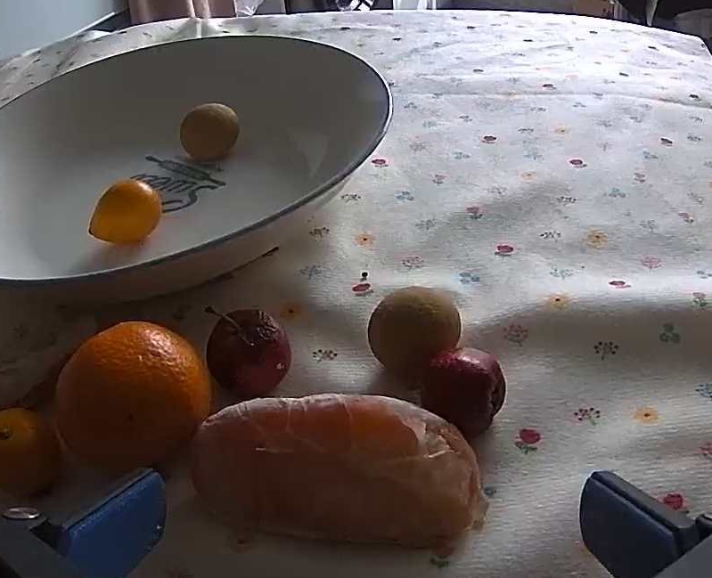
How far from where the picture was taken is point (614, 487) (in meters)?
0.115

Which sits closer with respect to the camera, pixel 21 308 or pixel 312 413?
pixel 312 413

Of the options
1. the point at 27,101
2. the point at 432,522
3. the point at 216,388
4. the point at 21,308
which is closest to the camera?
the point at 432,522

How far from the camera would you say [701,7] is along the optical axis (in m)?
0.920

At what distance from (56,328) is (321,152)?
0.128m

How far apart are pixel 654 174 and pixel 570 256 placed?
0.249 ft

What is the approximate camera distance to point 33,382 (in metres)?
0.185

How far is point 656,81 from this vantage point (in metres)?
0.351

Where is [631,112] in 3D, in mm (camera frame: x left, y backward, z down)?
(-142, -316, -93)

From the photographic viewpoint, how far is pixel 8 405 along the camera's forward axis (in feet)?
0.590

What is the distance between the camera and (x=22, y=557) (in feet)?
0.240

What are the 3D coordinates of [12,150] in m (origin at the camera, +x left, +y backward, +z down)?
(0.167, -0.288, -0.068)

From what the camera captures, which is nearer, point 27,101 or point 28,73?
point 27,101

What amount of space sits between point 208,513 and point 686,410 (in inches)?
5.44

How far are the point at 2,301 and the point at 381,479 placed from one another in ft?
0.570

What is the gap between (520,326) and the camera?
205 millimetres

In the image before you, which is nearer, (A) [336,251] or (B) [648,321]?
(B) [648,321]

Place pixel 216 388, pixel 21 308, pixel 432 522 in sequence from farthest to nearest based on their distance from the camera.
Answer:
1. pixel 21 308
2. pixel 216 388
3. pixel 432 522

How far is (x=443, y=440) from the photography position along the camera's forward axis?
0.510ft

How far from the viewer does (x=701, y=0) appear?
3.000 feet

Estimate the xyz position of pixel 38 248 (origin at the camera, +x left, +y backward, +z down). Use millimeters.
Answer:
(131, -253, -17)

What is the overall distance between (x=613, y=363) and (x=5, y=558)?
173mm

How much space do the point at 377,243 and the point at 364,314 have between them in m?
0.041
